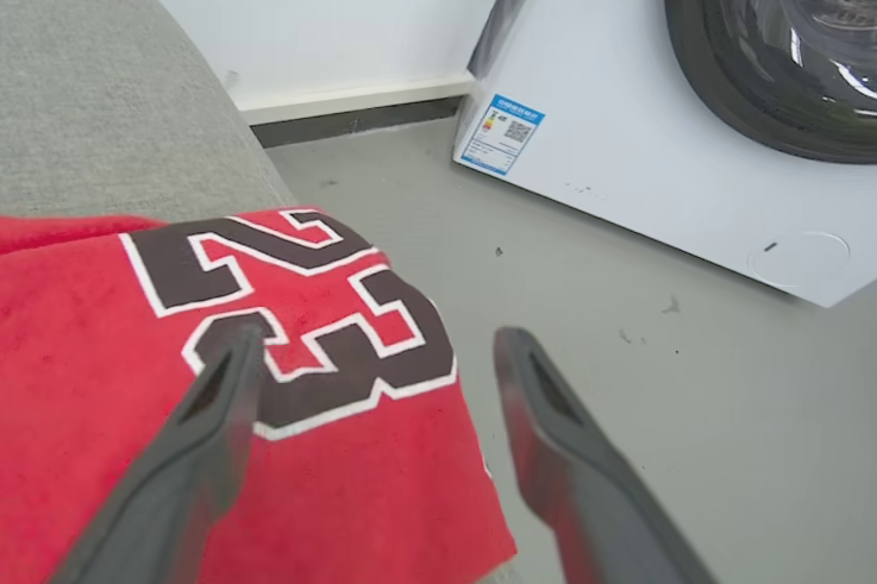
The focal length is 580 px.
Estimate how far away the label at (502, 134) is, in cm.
76.8
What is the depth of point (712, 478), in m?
0.683
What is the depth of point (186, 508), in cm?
7.2
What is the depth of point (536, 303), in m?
0.751
